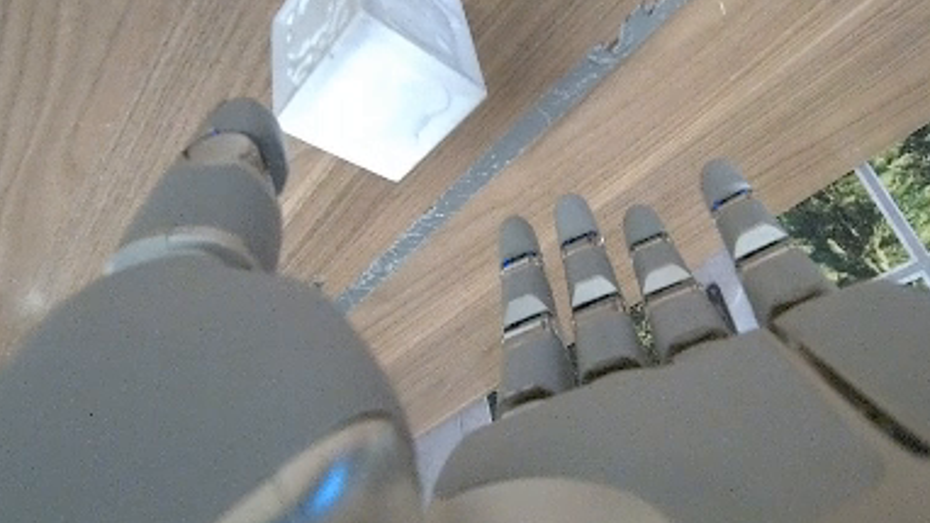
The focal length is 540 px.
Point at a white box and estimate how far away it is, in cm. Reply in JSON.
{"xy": [378, 74], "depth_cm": 18.1}
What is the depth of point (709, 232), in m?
0.450
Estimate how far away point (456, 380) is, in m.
0.572
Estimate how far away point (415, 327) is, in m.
0.450
